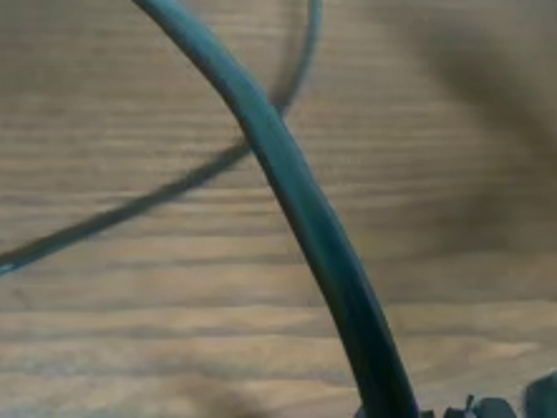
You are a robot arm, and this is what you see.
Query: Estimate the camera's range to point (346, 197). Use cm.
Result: 37.4 centimetres
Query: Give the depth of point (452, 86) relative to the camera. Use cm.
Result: 41.1 centimetres
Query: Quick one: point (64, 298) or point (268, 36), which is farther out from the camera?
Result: point (268, 36)
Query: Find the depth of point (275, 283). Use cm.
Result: 35.3 centimetres
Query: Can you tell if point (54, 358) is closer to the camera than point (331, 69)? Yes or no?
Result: yes
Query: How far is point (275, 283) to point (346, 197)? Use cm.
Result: 5.2 centimetres
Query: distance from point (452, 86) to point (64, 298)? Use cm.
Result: 21.0 centimetres
